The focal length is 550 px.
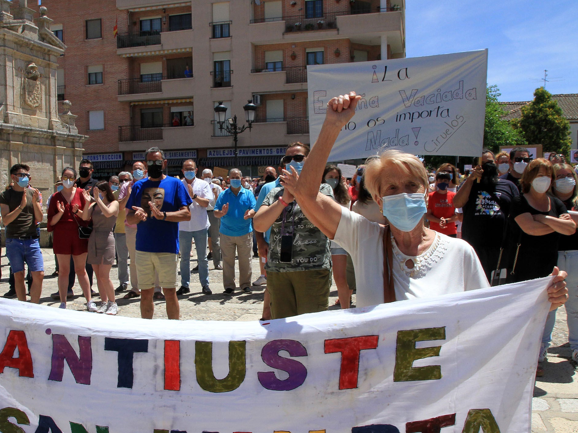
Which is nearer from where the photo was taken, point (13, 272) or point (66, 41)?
point (13, 272)

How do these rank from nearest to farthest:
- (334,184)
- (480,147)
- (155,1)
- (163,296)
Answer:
(480,147) → (334,184) → (163,296) → (155,1)

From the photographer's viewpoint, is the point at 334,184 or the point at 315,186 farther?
the point at 334,184

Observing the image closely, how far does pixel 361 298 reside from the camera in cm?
235

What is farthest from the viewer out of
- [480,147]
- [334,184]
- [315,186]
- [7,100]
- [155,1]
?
[155,1]

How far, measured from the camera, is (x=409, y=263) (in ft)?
7.61

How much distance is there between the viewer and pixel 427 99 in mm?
4960

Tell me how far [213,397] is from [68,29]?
40065 millimetres

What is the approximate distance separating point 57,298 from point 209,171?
6327 millimetres

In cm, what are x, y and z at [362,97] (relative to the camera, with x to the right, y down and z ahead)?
(63, -103, 489)

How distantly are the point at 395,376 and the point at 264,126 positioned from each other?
3272 centimetres

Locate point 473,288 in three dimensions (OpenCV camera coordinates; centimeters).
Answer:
(79, 31, 243)

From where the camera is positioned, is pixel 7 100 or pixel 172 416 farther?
pixel 7 100

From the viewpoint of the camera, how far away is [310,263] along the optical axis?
174 inches

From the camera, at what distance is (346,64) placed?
491 cm

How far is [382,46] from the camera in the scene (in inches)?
1321

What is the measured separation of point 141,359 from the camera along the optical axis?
2273mm

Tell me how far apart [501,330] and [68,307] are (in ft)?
22.0

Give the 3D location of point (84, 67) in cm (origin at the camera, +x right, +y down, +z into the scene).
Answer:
(-1400, -1020, 3681)

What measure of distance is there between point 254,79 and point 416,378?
110 ft

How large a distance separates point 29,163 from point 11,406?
55.8 ft

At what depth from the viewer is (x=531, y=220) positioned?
4840mm

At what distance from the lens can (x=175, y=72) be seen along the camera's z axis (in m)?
36.6
